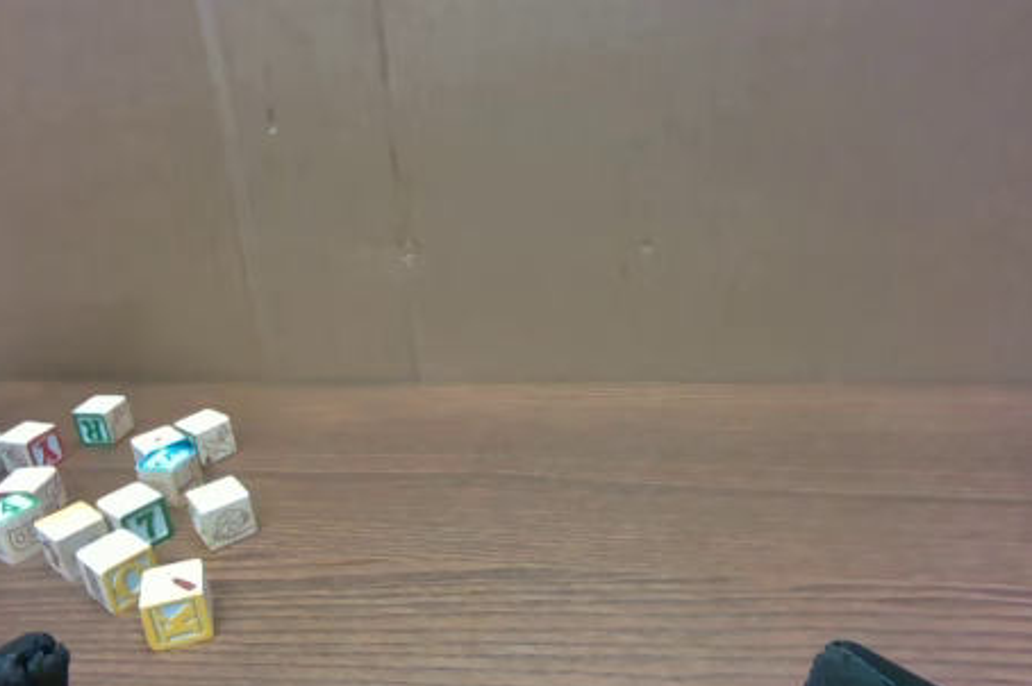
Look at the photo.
Jaw opening for the yellow-faced cube at column 176, row 609, in centimeters?
~3.2 centimeters.
What's the grasp width for the butterfly cube at column 221, row 509, in centimeters?
~3.4 centimeters.
camera to the yellow-faced cube at column 176, row 609 distance pls
Give it in centimeters.
~36.4 centimeters.
